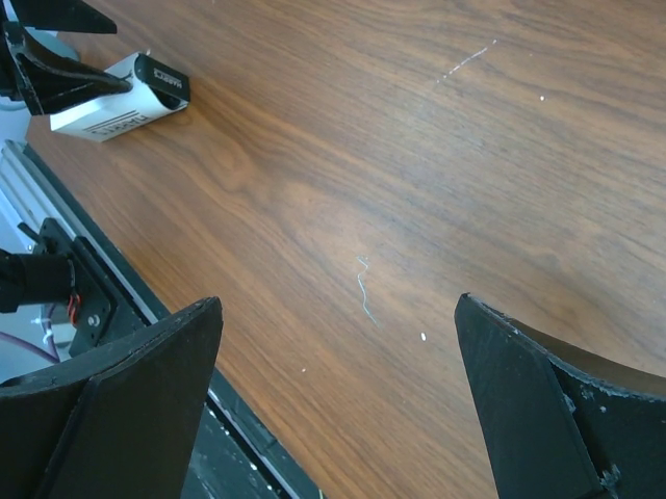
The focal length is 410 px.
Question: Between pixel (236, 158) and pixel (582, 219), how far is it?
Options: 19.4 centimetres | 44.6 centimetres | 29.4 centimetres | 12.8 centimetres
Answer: 29.4 centimetres

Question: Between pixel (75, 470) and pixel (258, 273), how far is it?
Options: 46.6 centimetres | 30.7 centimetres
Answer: 30.7 centimetres

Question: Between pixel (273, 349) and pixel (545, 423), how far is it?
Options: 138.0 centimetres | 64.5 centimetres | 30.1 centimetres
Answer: 30.1 centimetres

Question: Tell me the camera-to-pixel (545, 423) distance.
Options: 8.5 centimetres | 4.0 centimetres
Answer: 8.5 centimetres

